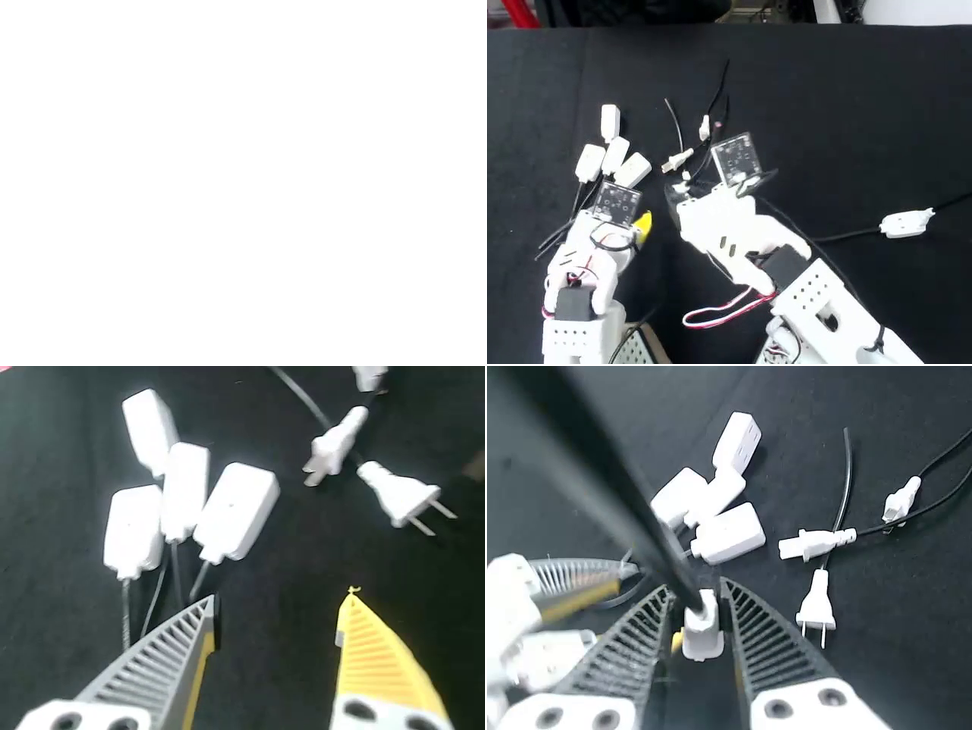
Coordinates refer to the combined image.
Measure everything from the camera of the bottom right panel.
Which is farther out, the plug near (700,632) or the socket near (727,535)? Answer: the socket
Next: the spot at pixel (746,505) or the spot at pixel (912,561), which is closer to the camera? Answer: Looks like the spot at pixel (912,561).
Estimate the distance that separates the socket near (727,535) and the spot at pixel (822,705). Answer: That's roughly 19.1cm.
How far away from the viewer does the spot at pixel (821,419) sit? Answer: Depth: 31.3cm.
Tell me which of the spot at pixel (822,705) and the spot at pixel (869,387) sits nearer to the lens. Answer: Should be the spot at pixel (822,705).
